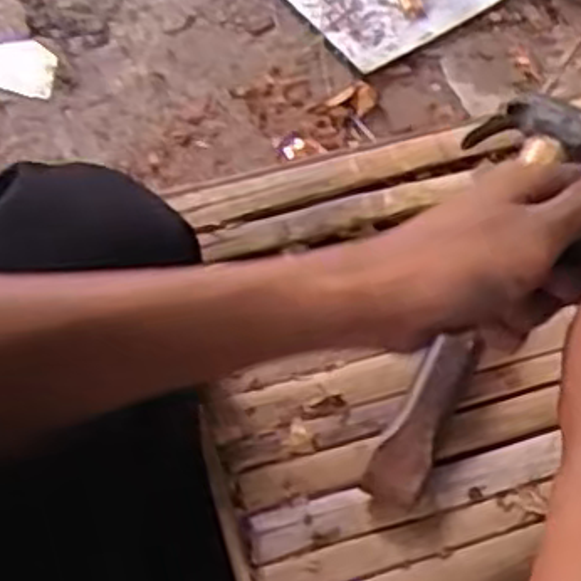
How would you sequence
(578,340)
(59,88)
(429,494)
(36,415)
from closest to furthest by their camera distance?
(578,340) → (36,415) → (429,494) → (59,88)

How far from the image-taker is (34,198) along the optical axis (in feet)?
1.574

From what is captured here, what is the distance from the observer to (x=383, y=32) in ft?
3.984

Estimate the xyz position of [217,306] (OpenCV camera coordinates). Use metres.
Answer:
(-0.027, 0.006, 0.388)

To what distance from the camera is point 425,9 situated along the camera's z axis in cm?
125.2

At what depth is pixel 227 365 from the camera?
0.404m

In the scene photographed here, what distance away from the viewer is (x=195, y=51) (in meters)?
1.267

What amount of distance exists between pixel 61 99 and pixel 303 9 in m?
0.305

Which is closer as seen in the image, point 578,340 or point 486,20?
point 578,340

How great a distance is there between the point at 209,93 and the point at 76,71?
6.52 inches

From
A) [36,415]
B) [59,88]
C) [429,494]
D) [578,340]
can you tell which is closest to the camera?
[578,340]

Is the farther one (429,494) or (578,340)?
(429,494)

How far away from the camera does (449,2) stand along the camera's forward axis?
4.146 ft

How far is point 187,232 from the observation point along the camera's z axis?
49.2cm

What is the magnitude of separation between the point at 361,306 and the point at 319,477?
0.137 meters

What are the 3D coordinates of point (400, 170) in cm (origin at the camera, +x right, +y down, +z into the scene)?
(6.4, -6.8, 58.9)

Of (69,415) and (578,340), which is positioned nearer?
(578,340)

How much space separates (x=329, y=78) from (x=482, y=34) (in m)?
0.192

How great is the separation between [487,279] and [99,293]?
0.481ft

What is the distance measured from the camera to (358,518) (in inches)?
18.77

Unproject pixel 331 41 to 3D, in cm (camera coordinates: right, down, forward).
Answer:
(5.1, -29.2, 123.4)

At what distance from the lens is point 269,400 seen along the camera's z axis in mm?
517

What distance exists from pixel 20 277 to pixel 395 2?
93.4 centimetres
